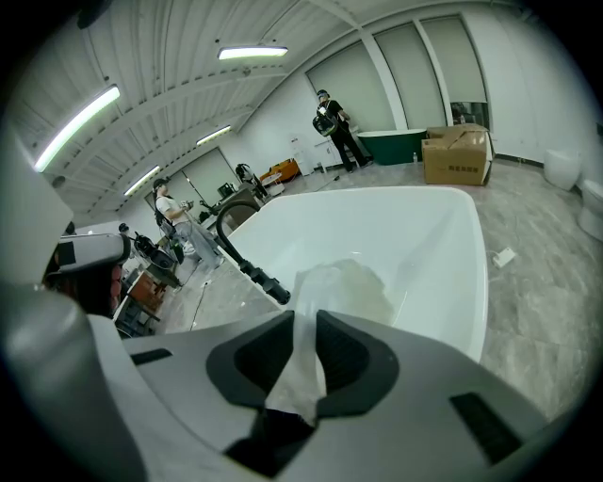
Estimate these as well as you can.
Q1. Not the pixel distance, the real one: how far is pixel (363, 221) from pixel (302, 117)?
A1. It comes to 386.7 centimeters.

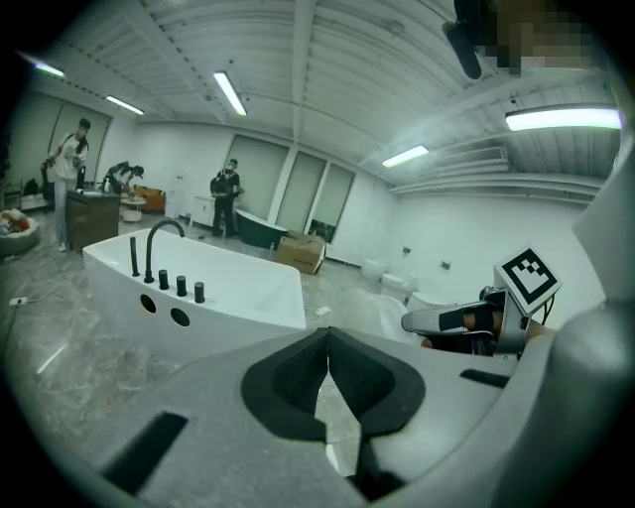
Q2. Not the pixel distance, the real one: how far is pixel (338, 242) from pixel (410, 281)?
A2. It comes to 213.4 centimeters.

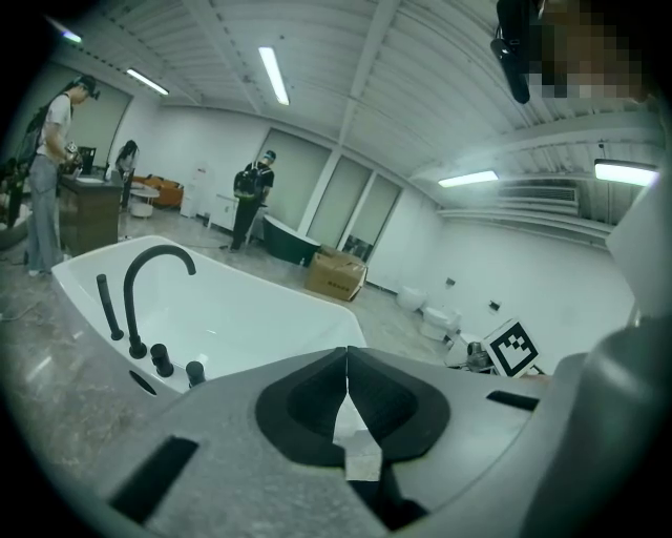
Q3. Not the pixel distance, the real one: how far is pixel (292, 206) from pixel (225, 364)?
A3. It comes to 332.6 centimeters.

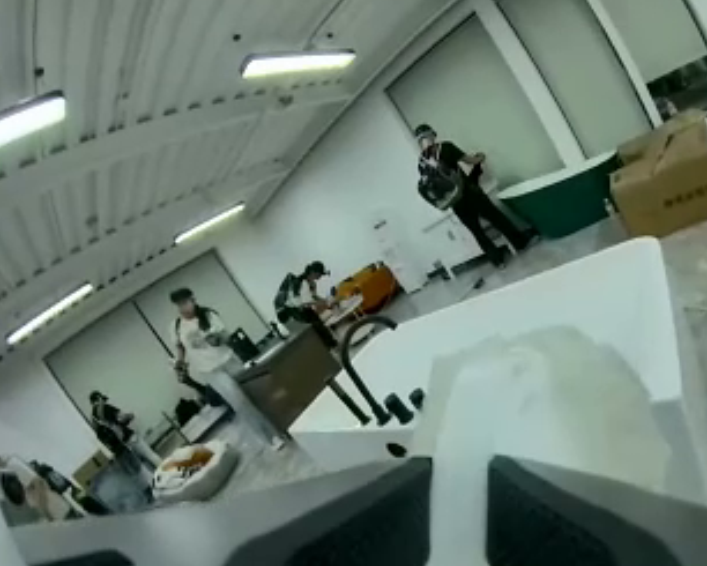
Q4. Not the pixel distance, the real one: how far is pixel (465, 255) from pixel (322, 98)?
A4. It comes to 253.0 centimeters.

